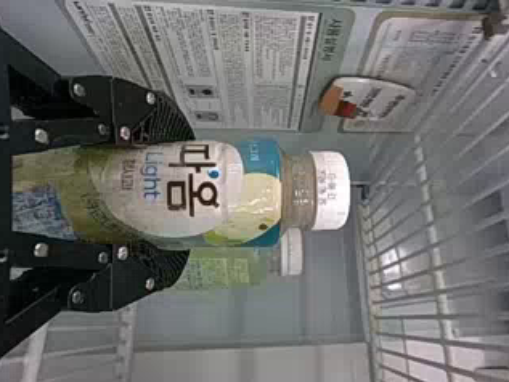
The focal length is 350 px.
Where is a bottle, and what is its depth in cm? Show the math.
Location: (183, 196)
Edge pixels: (179, 143), (182, 249)
Span in the image = √((182 - 179)² + (249 - 143)²) = 106 px
True span ≈ 4.9 cm
Distance from the camera = focal length · true span / span in the image = 350 · 4.9 / 106 = 16.2 cm
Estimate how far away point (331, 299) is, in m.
0.435
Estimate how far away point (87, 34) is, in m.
0.207
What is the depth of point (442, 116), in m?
0.262
